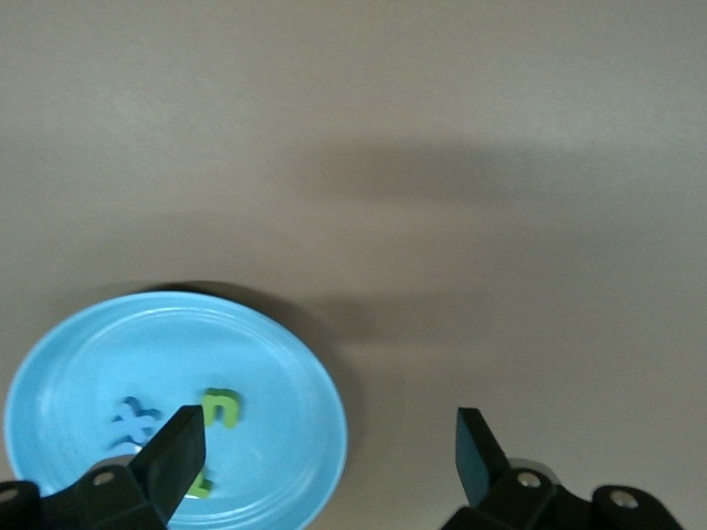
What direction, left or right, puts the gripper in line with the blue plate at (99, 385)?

Left.

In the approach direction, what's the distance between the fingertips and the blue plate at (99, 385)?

9.9 cm.

